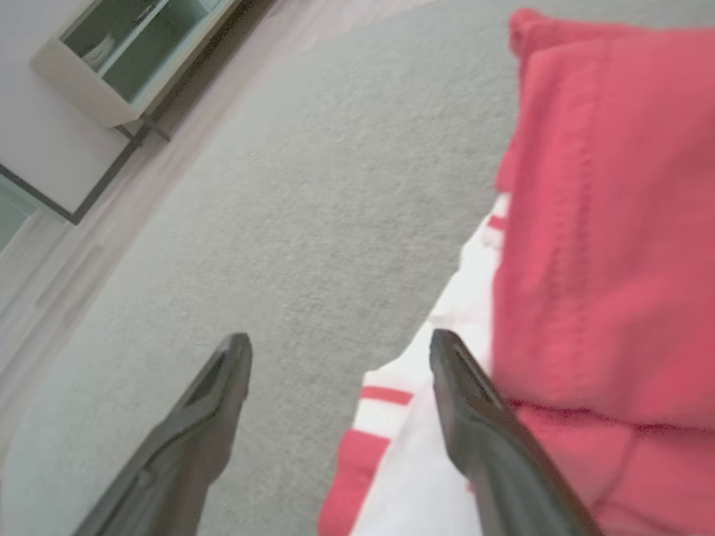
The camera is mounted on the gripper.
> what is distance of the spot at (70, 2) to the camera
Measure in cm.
179.3 centimeters.
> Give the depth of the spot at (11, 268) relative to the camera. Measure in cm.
208.6 centimeters.
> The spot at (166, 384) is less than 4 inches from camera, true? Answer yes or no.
No.
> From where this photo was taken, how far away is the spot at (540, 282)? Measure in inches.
3.3 inches.
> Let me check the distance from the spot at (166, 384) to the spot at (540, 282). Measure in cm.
19.3 centimeters.
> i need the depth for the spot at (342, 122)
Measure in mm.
264 millimeters.
